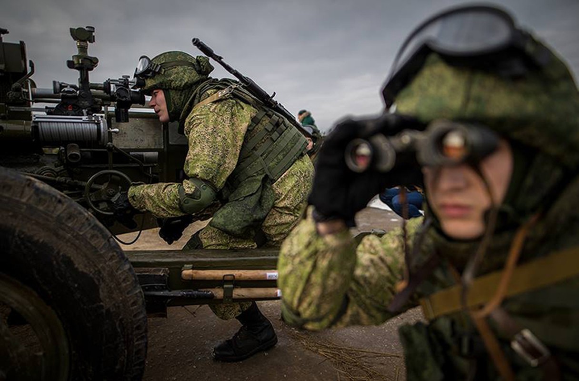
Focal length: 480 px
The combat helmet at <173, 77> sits 6 feet from the camera.
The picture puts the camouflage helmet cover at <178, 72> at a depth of 6 feet.
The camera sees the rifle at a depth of 6 feet.
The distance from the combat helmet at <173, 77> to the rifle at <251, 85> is 1 foot.
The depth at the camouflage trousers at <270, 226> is 6 feet.
